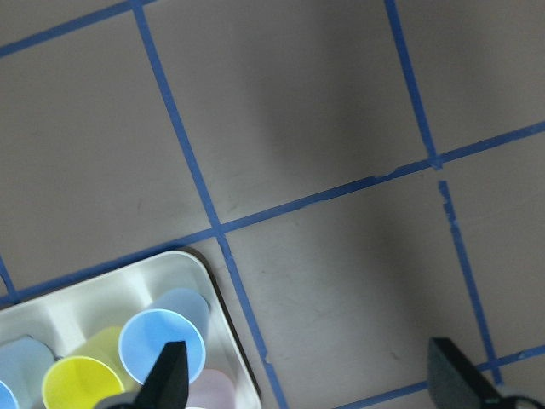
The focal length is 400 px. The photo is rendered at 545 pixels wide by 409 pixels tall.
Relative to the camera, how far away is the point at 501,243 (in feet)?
1.414

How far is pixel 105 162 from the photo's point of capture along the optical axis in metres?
0.418

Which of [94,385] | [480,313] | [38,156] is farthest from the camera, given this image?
[480,313]

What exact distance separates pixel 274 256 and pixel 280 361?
0.420 ft

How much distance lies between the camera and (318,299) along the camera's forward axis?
447mm

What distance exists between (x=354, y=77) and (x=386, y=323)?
0.890 ft

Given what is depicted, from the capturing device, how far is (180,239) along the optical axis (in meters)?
0.434

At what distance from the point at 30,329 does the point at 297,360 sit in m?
0.304

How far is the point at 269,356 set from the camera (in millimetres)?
462

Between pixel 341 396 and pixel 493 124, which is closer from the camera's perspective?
pixel 493 124

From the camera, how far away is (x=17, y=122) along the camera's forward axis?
41.0cm

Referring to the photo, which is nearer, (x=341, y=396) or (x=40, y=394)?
(x=40, y=394)

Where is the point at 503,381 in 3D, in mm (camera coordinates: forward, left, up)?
(463, -262, -207)

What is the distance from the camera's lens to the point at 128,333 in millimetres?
378

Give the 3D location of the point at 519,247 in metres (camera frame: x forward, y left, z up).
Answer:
(0.432, -0.262, -0.047)

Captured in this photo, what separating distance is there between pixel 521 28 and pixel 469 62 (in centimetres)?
5.8

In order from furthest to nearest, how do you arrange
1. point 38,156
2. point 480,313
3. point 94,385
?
point 480,313 → point 38,156 → point 94,385

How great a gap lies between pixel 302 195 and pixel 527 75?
25.5cm

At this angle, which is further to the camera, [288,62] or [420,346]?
[420,346]

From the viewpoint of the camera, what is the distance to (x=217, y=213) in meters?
0.429

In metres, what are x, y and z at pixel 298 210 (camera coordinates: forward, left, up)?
(0.427, -0.021, -0.007)

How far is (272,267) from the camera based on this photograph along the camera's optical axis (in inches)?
17.34

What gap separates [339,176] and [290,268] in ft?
0.375
